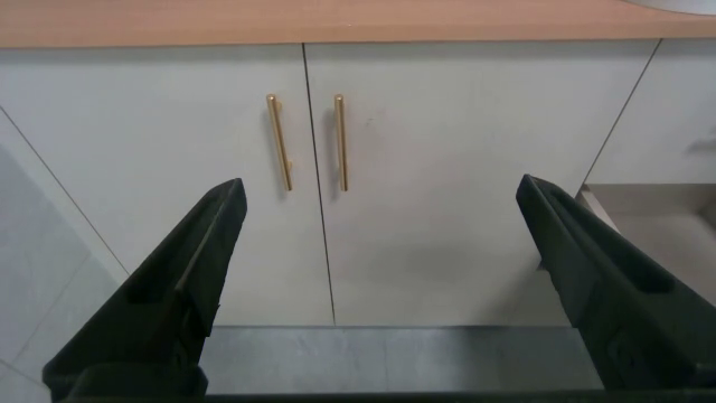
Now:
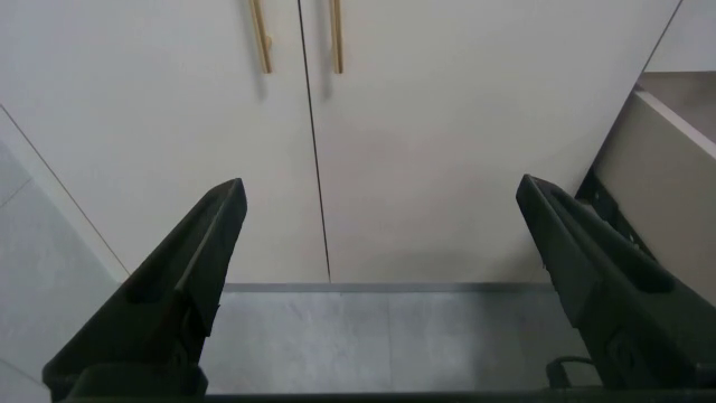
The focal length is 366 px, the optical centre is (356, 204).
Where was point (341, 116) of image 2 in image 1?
[345, 212]
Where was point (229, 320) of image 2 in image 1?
[247, 354]
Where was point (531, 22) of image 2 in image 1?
[494, 153]
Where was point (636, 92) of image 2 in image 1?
[582, 190]
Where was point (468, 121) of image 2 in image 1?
[447, 214]
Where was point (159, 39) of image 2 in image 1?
[204, 165]
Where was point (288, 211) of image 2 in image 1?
[300, 274]
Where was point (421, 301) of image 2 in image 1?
[413, 336]
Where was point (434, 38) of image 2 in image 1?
[419, 164]
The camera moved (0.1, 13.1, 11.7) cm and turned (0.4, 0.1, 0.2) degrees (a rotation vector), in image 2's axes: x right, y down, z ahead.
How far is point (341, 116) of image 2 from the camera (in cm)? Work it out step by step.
Match in image 1: (345, 212)
Lens distortion: small
With the camera's turn undone = (345, 212) rotated by (-0.4, -0.1, -0.2) degrees = (344, 215)
Shift in y = 215 - 116 = 99 px
Pixels from centre = 215 - 204 = 11 px
Depth = (focal length · move down - pixels from centre · move ahead) / shift = (366 · 13.1 - 11 · 11.7) / 99 = (4794.6 - 128.7) / 99 = 4665.9 / 99 = 47.1 cm
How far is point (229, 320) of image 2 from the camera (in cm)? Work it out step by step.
Match in image 1: (247, 354)
Lens distortion: small
With the camera's turn undone = (247, 354) rotated by (-0.4, -0.1, -0.2) degrees = (247, 357)
Shift in y = 357 - 320 = 37 px
Pixels from centre = 357 - 204 = 153 px
Depth = (focal length · move down - pixels from centre · move ahead) / shift = (366 · 13.1 - 153 · 11.7) / 37 = (4794.6 - 1790.1) / 37 = 3004.5 / 37 = 81.2 cm
